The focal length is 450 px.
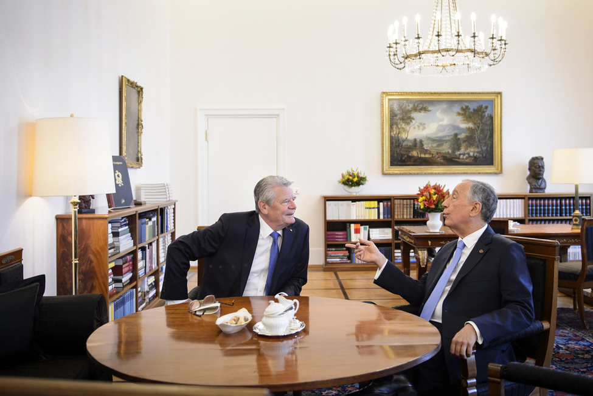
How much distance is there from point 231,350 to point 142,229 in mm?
3125

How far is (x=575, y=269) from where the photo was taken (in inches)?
154

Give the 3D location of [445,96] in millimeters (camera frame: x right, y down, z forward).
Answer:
(2204, -1503, 6602)

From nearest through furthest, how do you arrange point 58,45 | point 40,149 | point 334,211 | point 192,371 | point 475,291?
point 192,371
point 475,291
point 40,149
point 58,45
point 334,211

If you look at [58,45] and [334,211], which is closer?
[58,45]

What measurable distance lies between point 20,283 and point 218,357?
4.17 ft

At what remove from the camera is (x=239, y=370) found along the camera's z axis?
4.20 ft

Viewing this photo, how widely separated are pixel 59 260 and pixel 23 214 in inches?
19.5

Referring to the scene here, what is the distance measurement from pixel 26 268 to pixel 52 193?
66cm

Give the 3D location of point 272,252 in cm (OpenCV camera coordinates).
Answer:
(-14, 32, 260)

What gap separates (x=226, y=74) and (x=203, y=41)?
595mm

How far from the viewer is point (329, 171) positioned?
6.65 m

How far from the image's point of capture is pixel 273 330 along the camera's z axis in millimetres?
1551

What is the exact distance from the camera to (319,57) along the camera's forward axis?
6617mm

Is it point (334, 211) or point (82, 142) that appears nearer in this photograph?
point (82, 142)

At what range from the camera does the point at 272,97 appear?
260 inches

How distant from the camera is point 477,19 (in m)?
6.62

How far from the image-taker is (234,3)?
6578mm

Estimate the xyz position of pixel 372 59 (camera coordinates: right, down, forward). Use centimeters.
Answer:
(113, -205, 662)

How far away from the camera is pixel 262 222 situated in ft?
8.67

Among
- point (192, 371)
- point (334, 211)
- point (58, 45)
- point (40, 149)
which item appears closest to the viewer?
point (192, 371)

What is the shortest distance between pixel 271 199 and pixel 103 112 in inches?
95.8

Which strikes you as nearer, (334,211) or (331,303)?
(331,303)
